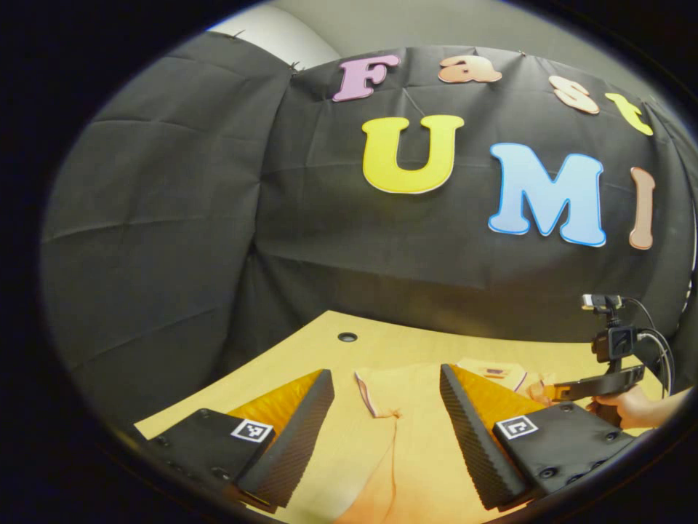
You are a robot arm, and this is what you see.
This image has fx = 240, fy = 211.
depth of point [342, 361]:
0.532 m.
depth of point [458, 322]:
0.655 m.
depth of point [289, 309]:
0.929 m.
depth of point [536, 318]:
0.538 m.
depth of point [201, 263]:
0.815 m.
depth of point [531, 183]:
0.513 m.
